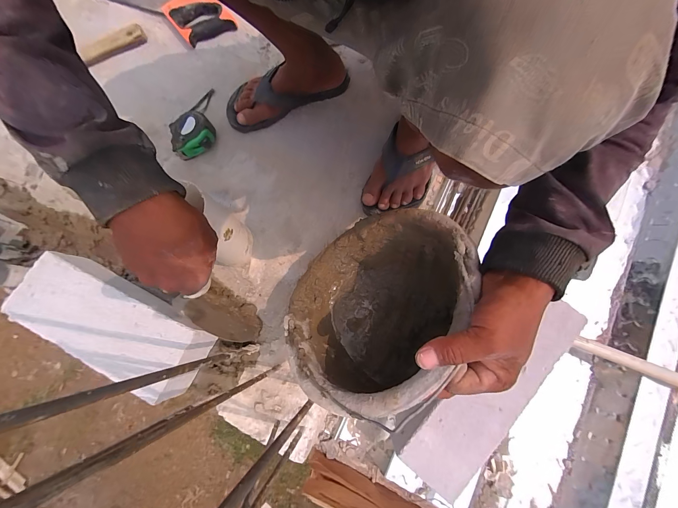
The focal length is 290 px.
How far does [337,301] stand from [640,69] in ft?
1.216

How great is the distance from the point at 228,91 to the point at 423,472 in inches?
30.39

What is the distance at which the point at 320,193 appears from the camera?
0.543 metres

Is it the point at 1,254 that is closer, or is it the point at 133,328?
the point at 133,328

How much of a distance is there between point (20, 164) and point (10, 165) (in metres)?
0.020

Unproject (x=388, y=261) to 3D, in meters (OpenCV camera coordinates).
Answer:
(0.075, 0.011, 0.431)

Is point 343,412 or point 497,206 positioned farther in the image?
point 497,206

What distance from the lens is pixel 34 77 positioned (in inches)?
7.64

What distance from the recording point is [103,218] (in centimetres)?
22.8

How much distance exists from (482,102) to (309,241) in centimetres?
41.5

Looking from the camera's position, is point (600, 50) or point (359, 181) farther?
point (359, 181)

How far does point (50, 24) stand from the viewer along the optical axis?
210 mm

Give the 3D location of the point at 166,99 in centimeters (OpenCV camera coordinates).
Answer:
(-37.2, -33.6, 61.7)

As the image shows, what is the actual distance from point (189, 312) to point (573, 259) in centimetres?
41.8

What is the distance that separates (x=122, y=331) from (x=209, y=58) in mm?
593

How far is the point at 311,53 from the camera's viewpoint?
503 mm

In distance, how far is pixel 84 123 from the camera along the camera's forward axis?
0.683ft

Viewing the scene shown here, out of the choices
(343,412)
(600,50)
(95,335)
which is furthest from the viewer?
(95,335)

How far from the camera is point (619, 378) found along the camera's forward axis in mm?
525

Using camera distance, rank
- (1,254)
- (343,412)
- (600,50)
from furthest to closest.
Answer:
(1,254)
(343,412)
(600,50)

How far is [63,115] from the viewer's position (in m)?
0.207

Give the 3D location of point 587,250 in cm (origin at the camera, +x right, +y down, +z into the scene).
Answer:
(20.5, -0.3, 23.6)

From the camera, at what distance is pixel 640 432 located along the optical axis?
49.3 cm
